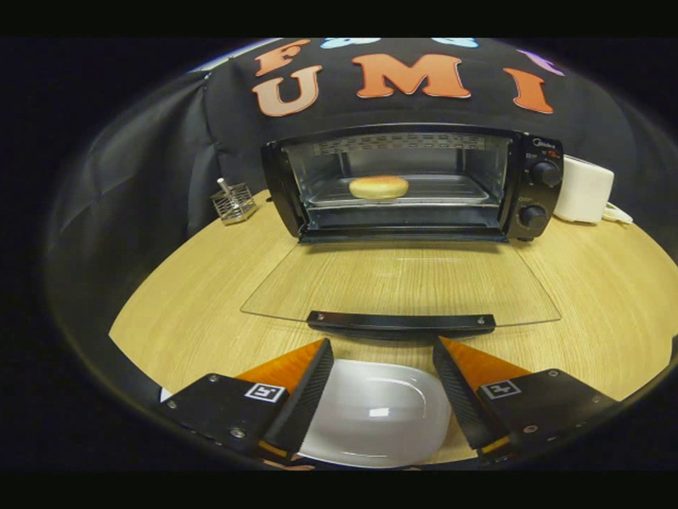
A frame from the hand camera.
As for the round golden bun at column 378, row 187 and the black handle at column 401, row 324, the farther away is the round golden bun.
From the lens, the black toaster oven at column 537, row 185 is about 170 mm away.
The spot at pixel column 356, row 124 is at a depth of 611 mm.
